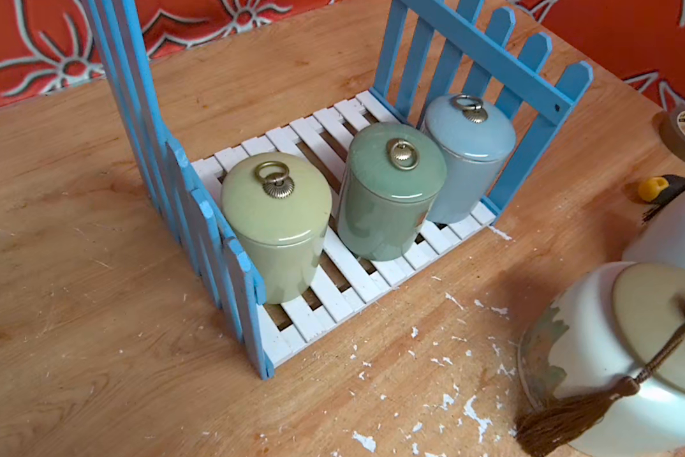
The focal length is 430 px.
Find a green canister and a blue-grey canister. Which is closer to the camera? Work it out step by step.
Green canister: at (394, 166), depth ~ 32.7 cm
Blue-grey canister: at (467, 123), depth ~ 36.1 cm
Comparison: 32.7 < 36.1
Answer: green canister
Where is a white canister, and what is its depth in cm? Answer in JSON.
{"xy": [607, 325], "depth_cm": 29.6}
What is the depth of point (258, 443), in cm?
32.1
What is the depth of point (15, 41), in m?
0.450
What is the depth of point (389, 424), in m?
0.340
